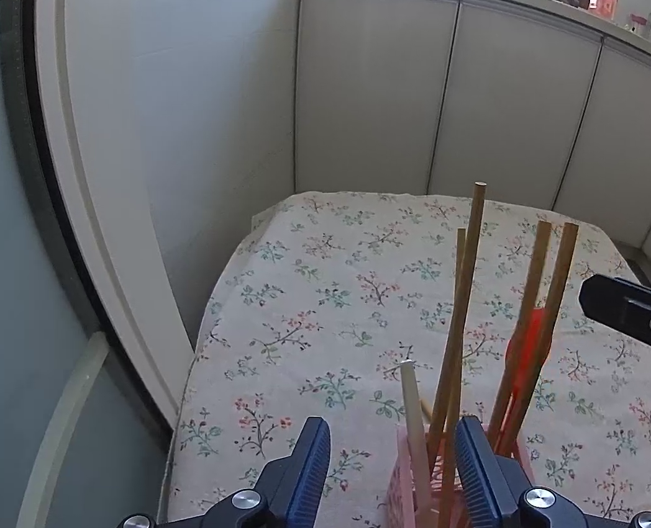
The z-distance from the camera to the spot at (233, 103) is 66.2 cm.
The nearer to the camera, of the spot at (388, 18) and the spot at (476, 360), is the spot at (476, 360).
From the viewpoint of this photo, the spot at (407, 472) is 17.6 cm away.
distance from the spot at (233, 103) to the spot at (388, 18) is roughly 49.8 cm
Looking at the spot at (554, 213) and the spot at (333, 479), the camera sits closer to the spot at (333, 479).
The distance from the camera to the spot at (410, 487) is 16.8 cm.
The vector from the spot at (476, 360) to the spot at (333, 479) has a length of 19.6 cm.
